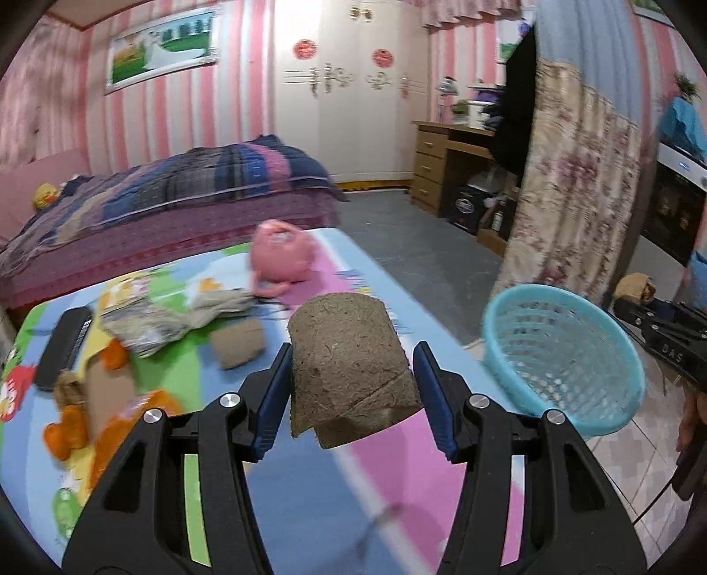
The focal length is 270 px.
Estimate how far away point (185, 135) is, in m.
2.126
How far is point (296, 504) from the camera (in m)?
0.140
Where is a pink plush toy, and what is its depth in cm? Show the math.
Pixel: (283, 252)
Edges: (271, 297), (290, 224)
Size in pixels = sqrt((290 - 271)**2 + (297 - 224)**2) = 75 px
Physical size ~ 9.5 cm
Depth = focal length * physical size / size in pixels = 270 * 9.5 / 75 = 34.2 cm
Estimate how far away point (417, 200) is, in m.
2.193
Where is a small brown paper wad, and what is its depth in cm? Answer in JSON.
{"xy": [354, 382], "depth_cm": 9.4}
